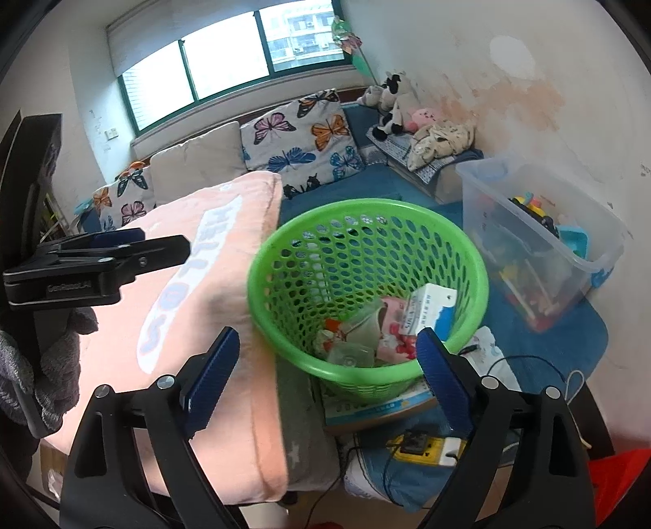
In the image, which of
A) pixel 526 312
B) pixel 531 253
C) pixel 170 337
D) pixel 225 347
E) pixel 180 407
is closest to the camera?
pixel 180 407

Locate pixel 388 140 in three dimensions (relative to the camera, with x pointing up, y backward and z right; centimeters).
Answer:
(61.0, -113.1, 30.9)

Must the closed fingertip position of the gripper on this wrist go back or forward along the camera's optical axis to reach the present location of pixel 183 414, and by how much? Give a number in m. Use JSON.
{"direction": "back", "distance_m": 0.070}

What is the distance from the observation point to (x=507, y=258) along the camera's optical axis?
18.34 inches

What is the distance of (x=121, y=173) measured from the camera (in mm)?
1391

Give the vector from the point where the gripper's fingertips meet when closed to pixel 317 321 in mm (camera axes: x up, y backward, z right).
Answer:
(-69, -310, -18)

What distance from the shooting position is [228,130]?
107.7 centimetres

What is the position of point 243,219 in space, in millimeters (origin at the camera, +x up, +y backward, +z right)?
(76, -421, -148)

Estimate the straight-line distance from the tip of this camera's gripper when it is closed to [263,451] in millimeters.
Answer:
118

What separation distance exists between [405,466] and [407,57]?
155.4cm

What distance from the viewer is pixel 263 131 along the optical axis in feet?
3.586

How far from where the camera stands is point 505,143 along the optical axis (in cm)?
63.0

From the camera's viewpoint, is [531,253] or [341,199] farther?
[341,199]

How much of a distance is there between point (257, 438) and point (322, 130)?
4.117ft

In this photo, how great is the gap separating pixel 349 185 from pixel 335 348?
0.984 m

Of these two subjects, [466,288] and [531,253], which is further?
[531,253]

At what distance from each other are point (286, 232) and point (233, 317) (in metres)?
0.137

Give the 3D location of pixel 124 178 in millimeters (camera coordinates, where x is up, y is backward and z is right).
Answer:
(489, -1047, -1185)

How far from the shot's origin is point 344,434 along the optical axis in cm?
39.0

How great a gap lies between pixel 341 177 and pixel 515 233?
0.947 meters

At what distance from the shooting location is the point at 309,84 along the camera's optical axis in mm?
1613

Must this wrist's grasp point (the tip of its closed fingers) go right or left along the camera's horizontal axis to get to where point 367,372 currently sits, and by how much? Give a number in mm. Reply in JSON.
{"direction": "right", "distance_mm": 30}

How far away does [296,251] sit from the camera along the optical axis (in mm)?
356

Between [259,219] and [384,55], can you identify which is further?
[384,55]

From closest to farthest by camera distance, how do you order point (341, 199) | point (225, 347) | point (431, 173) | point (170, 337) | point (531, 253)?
point (225, 347) < point (170, 337) < point (531, 253) < point (431, 173) < point (341, 199)

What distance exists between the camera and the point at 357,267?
1.406ft

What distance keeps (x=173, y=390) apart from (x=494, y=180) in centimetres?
77.8
